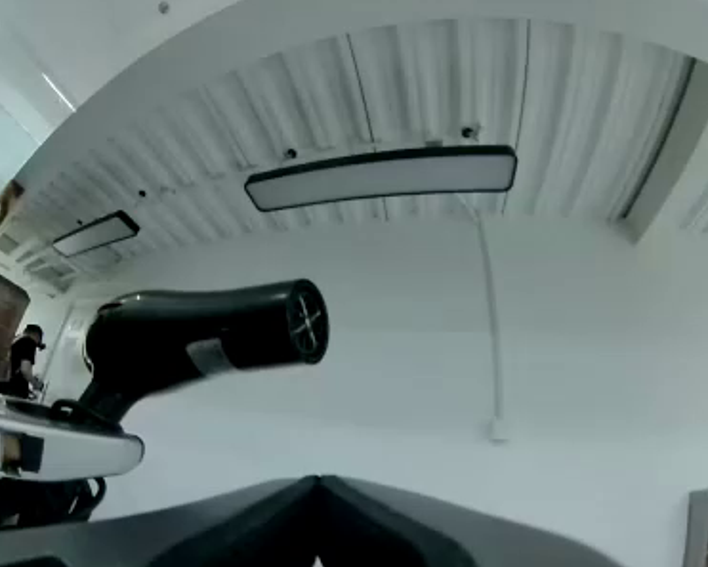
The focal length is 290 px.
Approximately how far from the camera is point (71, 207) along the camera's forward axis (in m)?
1.737

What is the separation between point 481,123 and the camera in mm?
1263

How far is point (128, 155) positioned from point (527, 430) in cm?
259.9

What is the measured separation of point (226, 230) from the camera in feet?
6.556

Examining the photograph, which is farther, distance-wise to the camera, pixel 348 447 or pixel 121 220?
pixel 121 220

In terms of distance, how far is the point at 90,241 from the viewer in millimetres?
1578

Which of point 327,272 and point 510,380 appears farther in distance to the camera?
point 327,272

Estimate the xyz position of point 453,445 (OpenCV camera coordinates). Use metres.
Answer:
(0.429, 0.657, 1.049)

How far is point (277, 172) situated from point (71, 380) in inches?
92.73

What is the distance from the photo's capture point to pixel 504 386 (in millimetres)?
1149

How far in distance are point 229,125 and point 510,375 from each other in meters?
1.822

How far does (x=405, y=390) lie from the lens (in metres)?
1.216

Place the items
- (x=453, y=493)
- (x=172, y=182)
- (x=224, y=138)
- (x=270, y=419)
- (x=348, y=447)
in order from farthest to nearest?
(x=172, y=182) → (x=224, y=138) → (x=270, y=419) → (x=348, y=447) → (x=453, y=493)

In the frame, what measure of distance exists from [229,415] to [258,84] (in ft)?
5.317

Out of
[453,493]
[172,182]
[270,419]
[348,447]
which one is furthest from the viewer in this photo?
[172,182]

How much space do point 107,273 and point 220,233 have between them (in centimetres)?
138.7

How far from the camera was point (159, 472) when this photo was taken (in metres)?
1.135

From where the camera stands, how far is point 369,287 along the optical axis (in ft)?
5.117

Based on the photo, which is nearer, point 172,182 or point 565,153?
point 565,153

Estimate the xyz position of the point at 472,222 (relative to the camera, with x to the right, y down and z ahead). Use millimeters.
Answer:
(706, -376, 1695)

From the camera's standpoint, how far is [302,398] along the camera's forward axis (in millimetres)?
1271

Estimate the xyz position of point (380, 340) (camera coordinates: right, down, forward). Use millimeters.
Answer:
(133, 275, 1372)

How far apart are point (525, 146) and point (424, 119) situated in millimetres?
524
